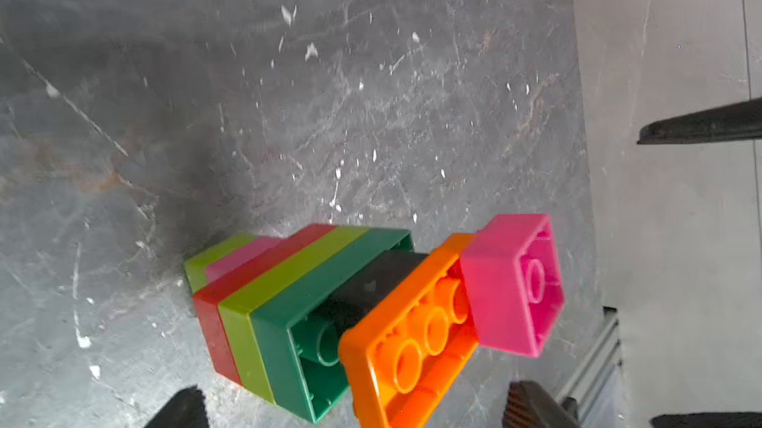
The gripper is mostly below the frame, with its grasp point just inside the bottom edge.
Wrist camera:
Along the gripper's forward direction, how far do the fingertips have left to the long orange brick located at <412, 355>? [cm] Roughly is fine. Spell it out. three centimetres
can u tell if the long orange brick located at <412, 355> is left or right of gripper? right
